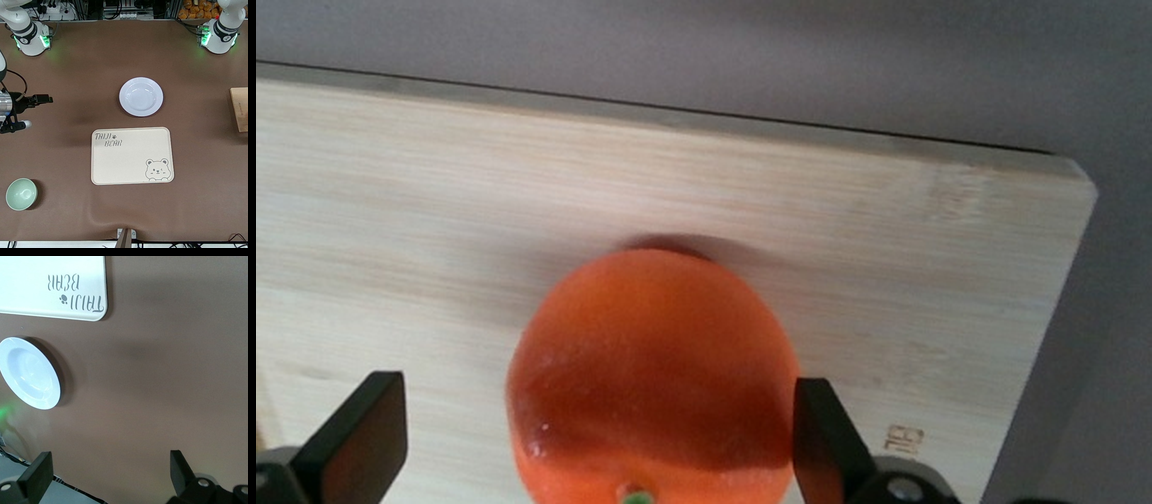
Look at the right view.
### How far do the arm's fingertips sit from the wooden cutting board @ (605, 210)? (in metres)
about 0.053m

